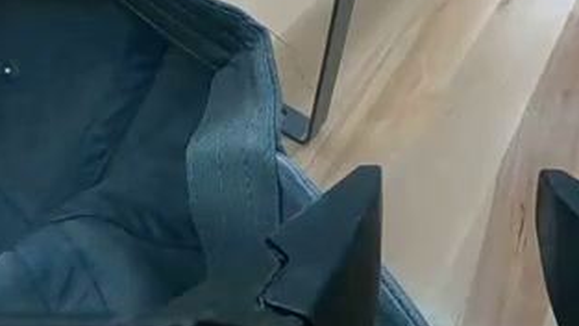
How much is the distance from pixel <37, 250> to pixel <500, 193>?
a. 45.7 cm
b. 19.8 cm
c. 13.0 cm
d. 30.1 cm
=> b
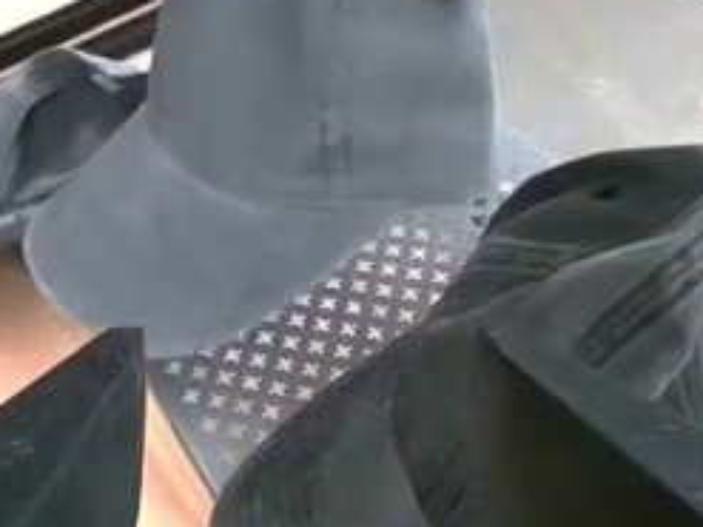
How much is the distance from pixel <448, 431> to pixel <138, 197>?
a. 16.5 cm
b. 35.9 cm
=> a
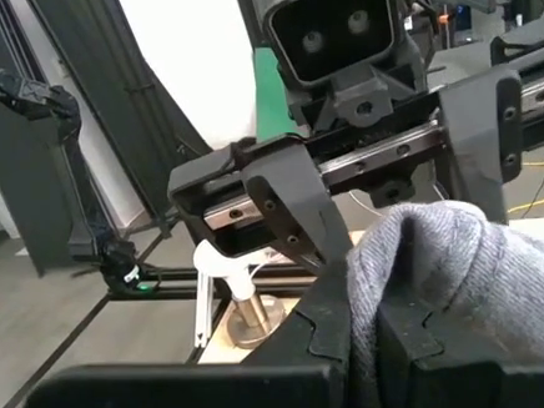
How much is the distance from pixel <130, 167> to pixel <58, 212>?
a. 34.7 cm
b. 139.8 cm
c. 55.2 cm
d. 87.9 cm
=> c
